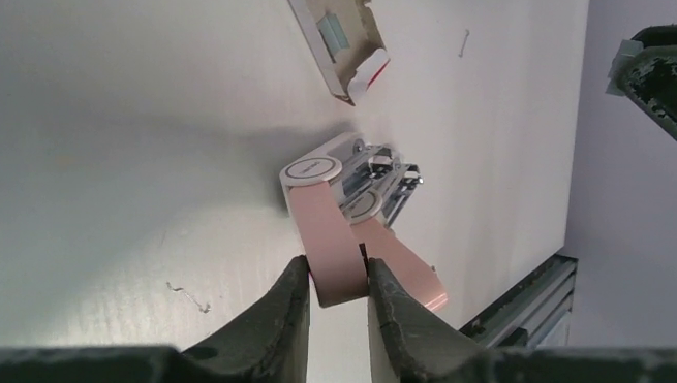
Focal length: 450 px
1. Which lies at a shorter distance from the camera: the spot at pixel <511, 228> or the spot at pixel <416, 36>? Use a full sentence.
Of the spot at pixel <416, 36> and the spot at pixel <511, 228>, the one nearer the lens is the spot at pixel <416, 36>.
2. Do you think the spot at pixel <143, 36> or the spot at pixel <668, 160> is closer to the camera? Use a full sentence.
Of the spot at pixel <143, 36> and the spot at pixel <668, 160>, nearest the camera position is the spot at pixel <143, 36>.
3. Tell me how far into the scene the spot at pixel <641, 89> sits, measured from the camera. Measure in cm. Use a full sentence.
The spot at pixel <641, 89> is at a depth of 12.9 cm.
4. depth from camera for the spot at pixel <299, 141>
Measure in cm. Use a full sentence.
The range from the camera to the spot at pixel <299, 141> is 20.1 cm.
5. Given 30 cm, is the spot at pixel <101, 315> nearer the camera than that? True or false?
true
6. I'd like to know the distance between the spot at pixel <511, 228> and the spot at pixel <299, 141>. Measure in cm. Use a full sentence.
From the spot at pixel <511, 228> to the spot at pixel <299, 141> it is 28.6 cm.
